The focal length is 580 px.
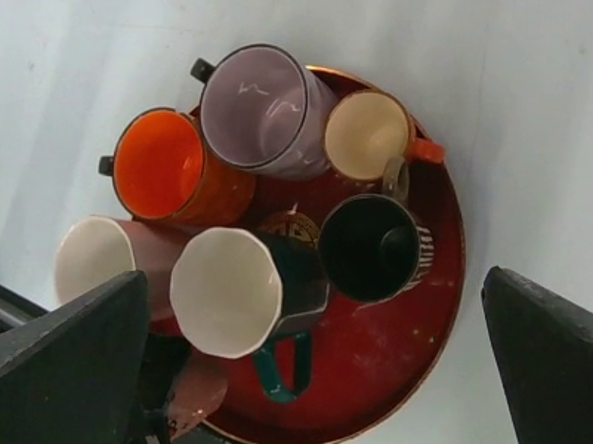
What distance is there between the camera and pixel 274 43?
19.97 inches

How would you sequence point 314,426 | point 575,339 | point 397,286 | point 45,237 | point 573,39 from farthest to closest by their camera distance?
point 45,237 > point 314,426 > point 573,39 > point 397,286 > point 575,339

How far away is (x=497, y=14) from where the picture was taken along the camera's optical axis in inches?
16.53

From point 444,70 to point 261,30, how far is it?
0.570 feet

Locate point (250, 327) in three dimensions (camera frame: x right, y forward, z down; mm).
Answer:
(-29, 365, 66)

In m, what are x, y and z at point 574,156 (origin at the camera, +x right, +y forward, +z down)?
(0.191, 0.388, -0.045)

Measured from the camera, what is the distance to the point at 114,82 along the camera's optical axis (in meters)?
0.592

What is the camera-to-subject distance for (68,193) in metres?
0.609

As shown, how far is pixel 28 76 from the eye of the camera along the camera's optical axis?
0.653 m

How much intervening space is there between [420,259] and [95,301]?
25.4 cm

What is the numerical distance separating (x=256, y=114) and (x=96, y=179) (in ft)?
0.709

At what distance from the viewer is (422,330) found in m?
0.423

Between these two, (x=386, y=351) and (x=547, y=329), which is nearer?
(x=547, y=329)

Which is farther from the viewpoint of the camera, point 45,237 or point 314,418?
point 45,237

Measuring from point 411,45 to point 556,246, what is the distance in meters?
0.188

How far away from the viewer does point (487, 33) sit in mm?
422

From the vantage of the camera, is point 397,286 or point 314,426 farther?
point 314,426

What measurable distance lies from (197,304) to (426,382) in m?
0.178

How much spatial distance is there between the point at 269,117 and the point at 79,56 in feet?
0.873

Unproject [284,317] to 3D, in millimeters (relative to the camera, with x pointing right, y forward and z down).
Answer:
(-7, 360, 59)

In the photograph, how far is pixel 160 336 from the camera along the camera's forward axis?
0.394m

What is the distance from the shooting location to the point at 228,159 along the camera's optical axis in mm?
413

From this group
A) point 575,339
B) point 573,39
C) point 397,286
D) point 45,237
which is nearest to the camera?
point 575,339
